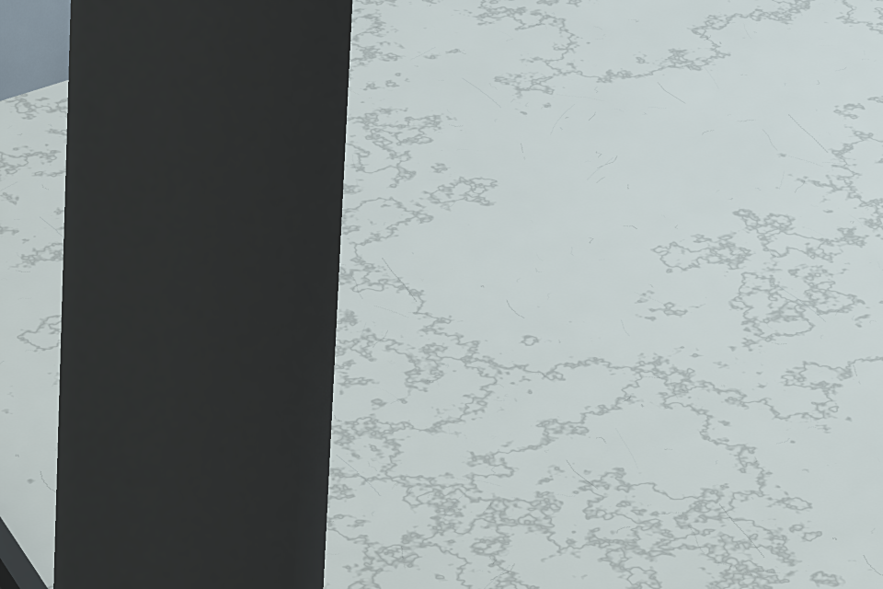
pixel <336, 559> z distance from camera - 121.7 cm
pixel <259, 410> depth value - 78.4 cm
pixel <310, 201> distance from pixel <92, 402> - 6.1 cm
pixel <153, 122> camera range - 76.5 cm
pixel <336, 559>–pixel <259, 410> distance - 43.7 cm
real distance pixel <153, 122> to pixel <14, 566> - 44.0 cm
